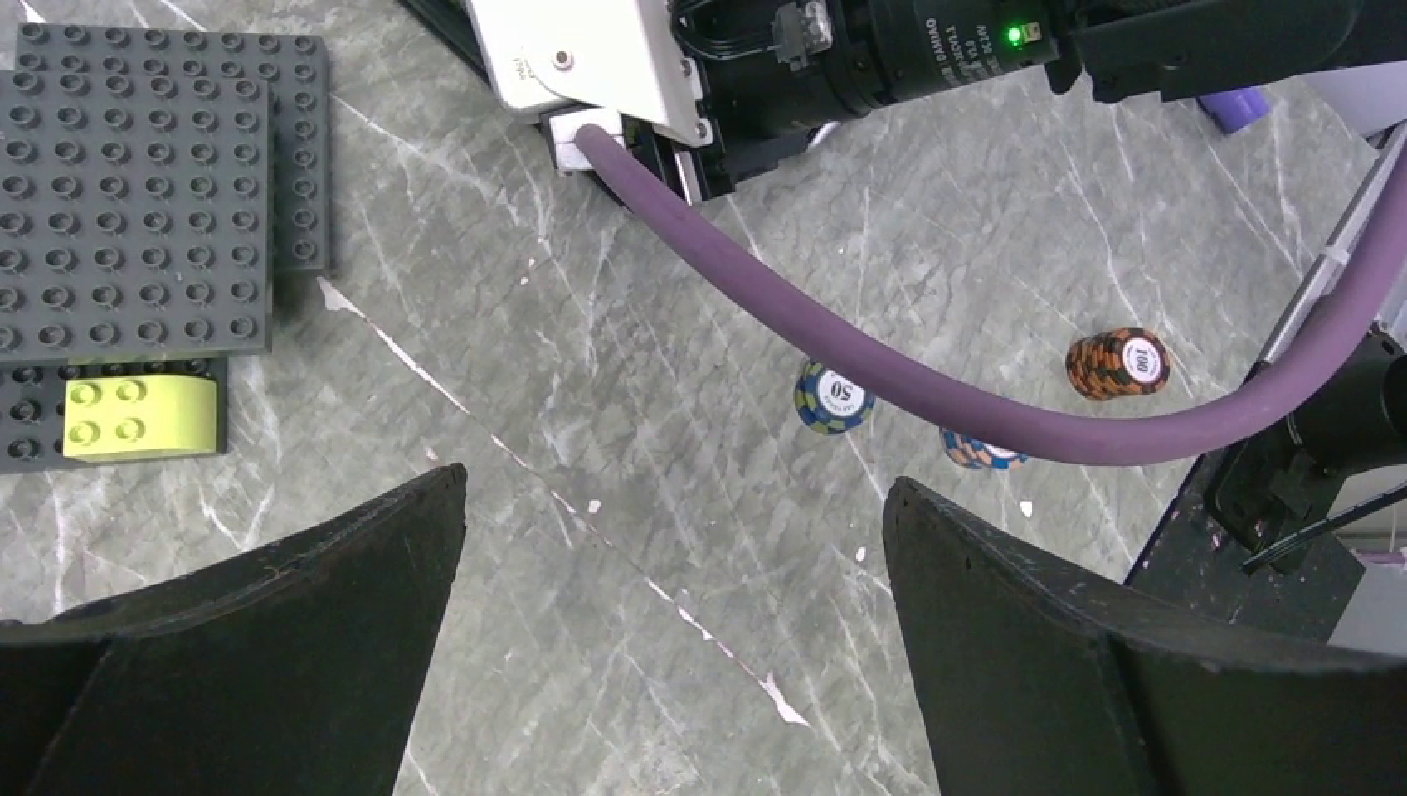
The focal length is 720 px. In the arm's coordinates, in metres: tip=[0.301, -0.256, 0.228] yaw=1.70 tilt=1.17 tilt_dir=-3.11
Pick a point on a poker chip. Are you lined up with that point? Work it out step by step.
Poker chip: pixel (1115, 360)
Going straight down, the gripper lands at: (595, 551)
Error right in the picture ≈ 0.287 m
Error up in the picture ≈ 0.112 m
Picture right, in the arm's axes = (cos(yaw), sin(yaw)) = (cos(1.70), sin(1.70)) = (-0.129, 0.992)
Picture up, in the arm's axes = (-sin(yaw), cos(yaw)) = (-0.992, -0.129)
Move = error right * picture right + error up * picture up = 0.287 * (-0.129, 0.992) + 0.112 * (-0.992, -0.129) = (-0.148, 0.270) m
Goal = tip + move = (0.301, -0.256) + (-0.148, 0.270) = (0.153, 0.014) m
Length of the move = sqrt((-0.148)^2 + 0.270^2) = 0.308 m
Lined up (within 0.02 m)? 0.308 >= 0.02, so no
